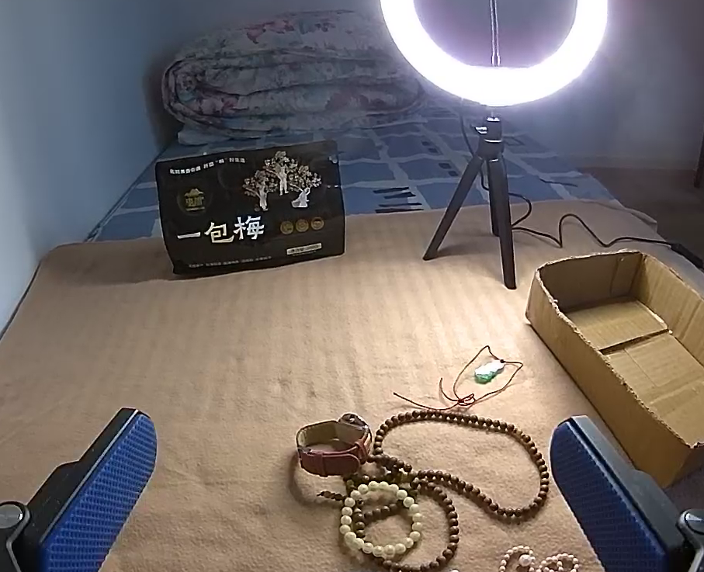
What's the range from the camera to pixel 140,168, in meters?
1.067
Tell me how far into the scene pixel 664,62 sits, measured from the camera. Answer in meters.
1.591
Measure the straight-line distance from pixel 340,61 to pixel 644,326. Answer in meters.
1.007
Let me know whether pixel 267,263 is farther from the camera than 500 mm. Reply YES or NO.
YES
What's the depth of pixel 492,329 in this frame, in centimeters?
49.3
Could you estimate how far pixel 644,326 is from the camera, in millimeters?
458
